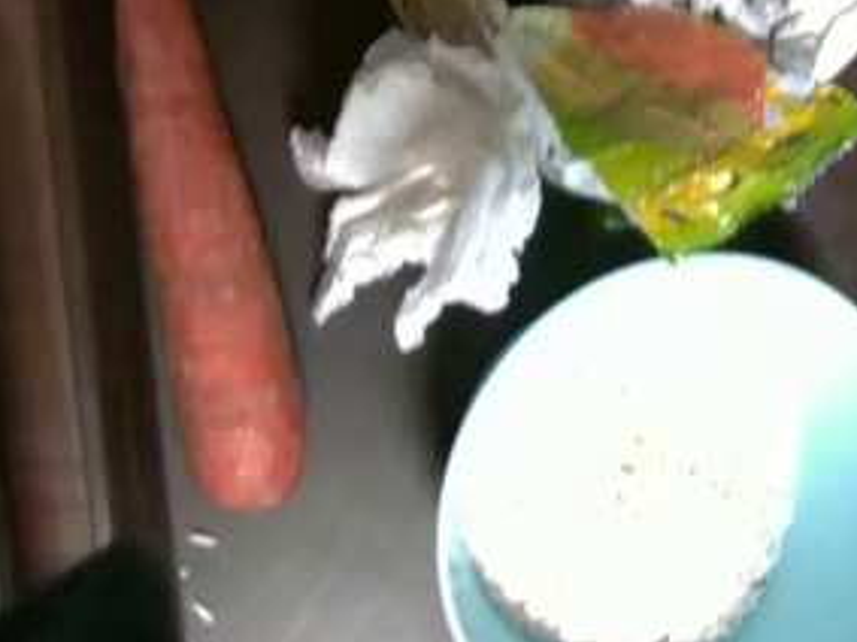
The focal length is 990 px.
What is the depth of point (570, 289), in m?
0.26
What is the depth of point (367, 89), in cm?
19.7
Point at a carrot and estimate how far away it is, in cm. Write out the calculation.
Location: (225, 325)
Edges: (143, 226), (253, 206)
Apparent span = √((253 - 143)² + (226 - 206)²) = 112 px
Physical span ≈ 2.3 cm
Depth = focal length × physical span / apparent span = 990 × 2.3 / 112 = 20.3 cm
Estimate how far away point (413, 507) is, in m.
0.25
